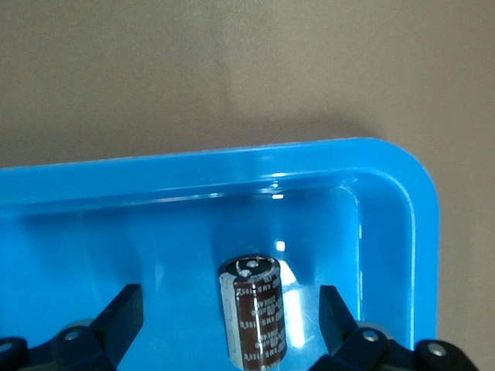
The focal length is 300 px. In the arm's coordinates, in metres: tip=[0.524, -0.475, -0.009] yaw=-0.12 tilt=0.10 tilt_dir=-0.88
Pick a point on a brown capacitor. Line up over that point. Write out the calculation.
Brown capacitor: at (254, 308)
Where the gripper would land: (231, 302)
Offset right in the image ≈ 0.010 m
Offset up in the image ≈ 0.014 m
Image right, in the arm's axes = (cos(yaw), sin(yaw)) = (cos(-0.12), sin(-0.12)) = (0.993, -0.120)
Image up, in the arm's axes = (-sin(yaw), cos(yaw)) = (0.120, 0.993)
Move = offset right × image right + offset up × image up = 0.010 × (0.993, -0.120) + 0.014 × (0.120, 0.993) = (0.012, 0.013) m
New position = tip + move = (0.524, -0.475) + (0.012, 0.013) = (0.536, -0.462) m
Distance to move = √(0.012² + 0.013²) = 0.018 m
Lined up before moving (within 0.02 m)? 0.018 < 0.02, so yes
